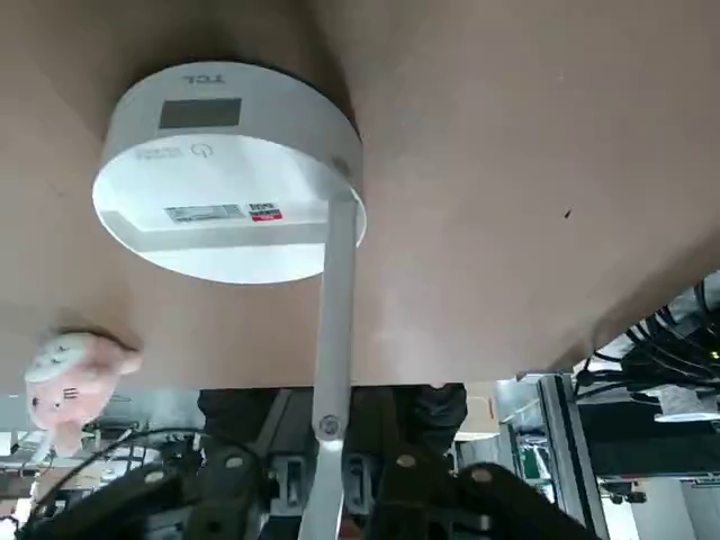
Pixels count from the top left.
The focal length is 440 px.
Express the location of the pink pig toy relative to the camera as a 3D vector in centimeters, with the axes being x right, y up, z forward. (-26.6, -9.3, 39.6)
In the camera's frame, with x right, y up, z forward, what is the (x, y, z) position of the small dark rectangular display in centimeters? (-6.2, 5.7, 15.2)
